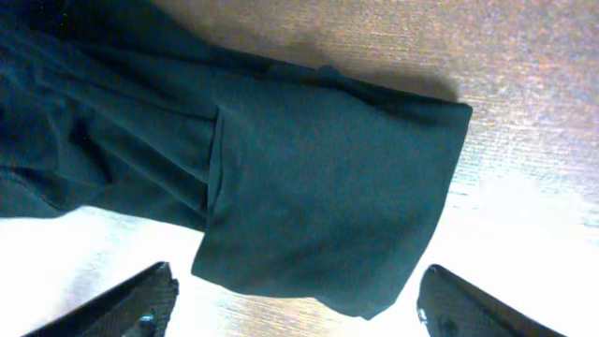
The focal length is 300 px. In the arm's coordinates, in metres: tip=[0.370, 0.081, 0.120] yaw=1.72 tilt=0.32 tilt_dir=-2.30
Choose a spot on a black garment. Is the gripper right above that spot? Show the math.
Black garment: at (165, 127)
Spot straight below the gripper: (330, 196)
Gap right in the picture ≈ -0.115 m
Gap up in the picture ≈ 0.040 m
Picture right, in the arm's axes = (cos(yaw), sin(yaw)) = (cos(1.72), sin(1.72)) = (-0.149, 0.989)
Picture up, in the arm's axes = (-sin(yaw), cos(yaw)) = (-0.989, -0.149)
Move = gap right × picture right + gap up × picture up = -0.115 × (-0.149, 0.989) + 0.040 × (-0.989, -0.149) = (-0.022, -0.120) m
Goal = tip + move = (0.370, 0.081) + (-0.022, -0.120) = (0.348, -0.039) m
Distance to move = √((-0.022)² + (-0.120)²) = 0.122 m
Lined up (within 0.02 m)? 0.122 ≥ 0.02, so no
